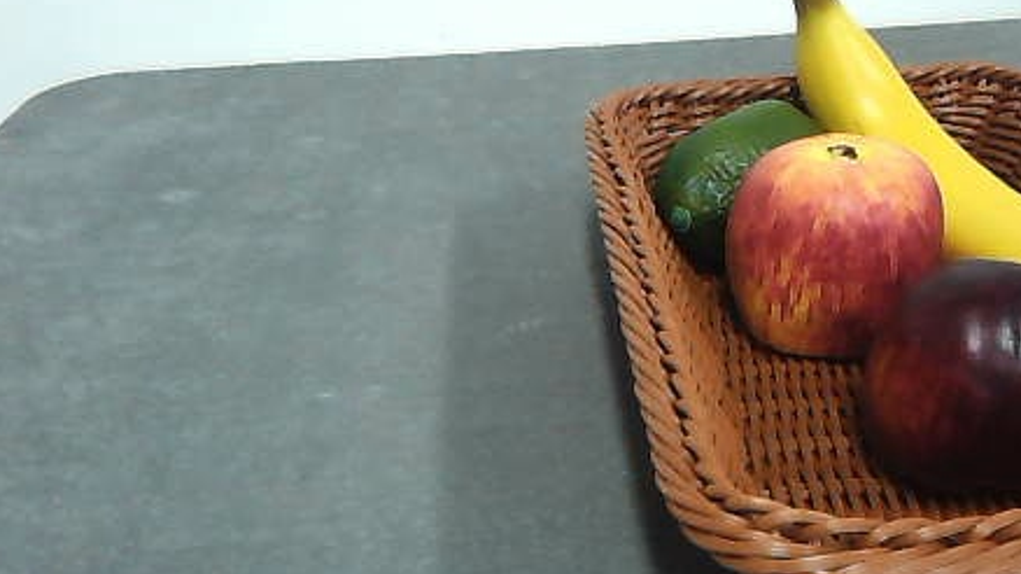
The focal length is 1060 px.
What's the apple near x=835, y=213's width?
6.7 centimetres.
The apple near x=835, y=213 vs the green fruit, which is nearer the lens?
The apple.
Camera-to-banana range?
40.0 centimetres.
